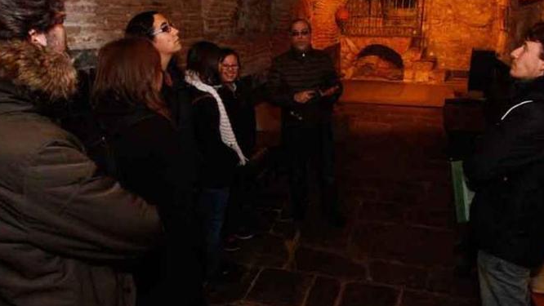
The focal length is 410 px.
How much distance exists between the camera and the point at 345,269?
3564mm

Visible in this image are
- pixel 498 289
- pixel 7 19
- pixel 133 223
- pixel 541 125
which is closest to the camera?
pixel 7 19

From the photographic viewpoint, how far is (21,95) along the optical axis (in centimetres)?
124

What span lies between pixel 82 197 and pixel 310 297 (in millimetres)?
2367

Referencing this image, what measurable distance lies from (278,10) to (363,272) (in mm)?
5552

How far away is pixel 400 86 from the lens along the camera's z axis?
12288mm

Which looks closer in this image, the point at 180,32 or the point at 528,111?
the point at 528,111

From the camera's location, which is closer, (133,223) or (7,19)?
(7,19)

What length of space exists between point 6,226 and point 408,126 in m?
7.50

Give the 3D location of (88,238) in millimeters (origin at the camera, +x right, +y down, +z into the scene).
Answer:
(-565, 264, 1324)

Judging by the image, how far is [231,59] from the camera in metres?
3.10

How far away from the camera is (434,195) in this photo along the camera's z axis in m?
4.91

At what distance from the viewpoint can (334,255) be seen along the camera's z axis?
12.4 ft

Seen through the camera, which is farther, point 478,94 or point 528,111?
point 478,94

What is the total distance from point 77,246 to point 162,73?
3.81 ft

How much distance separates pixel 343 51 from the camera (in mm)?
14074

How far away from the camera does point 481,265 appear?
91.3 inches

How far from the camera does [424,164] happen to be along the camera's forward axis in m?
5.91

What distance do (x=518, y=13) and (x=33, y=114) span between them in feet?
26.9

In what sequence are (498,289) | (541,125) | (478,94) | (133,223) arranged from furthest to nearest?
(478,94) → (498,289) → (541,125) → (133,223)

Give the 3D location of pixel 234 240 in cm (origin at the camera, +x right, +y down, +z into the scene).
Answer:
(-35, 83, 400)

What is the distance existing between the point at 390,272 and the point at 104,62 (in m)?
2.75

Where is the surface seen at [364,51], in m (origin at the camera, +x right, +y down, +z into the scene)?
(3.34, -3.64, 14.47)
